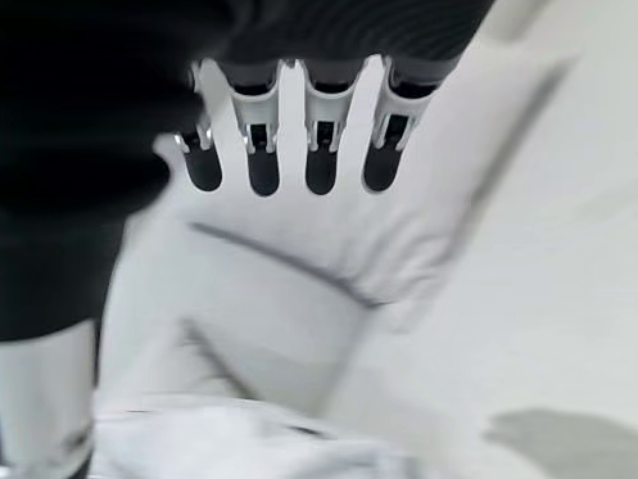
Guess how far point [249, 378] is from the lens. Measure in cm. 52 cm.
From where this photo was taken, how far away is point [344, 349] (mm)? 527 mm.
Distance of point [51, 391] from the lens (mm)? 57 mm.
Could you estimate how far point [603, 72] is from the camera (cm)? 42 cm.
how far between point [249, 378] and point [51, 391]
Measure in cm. 49 cm.
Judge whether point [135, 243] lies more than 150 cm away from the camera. No.
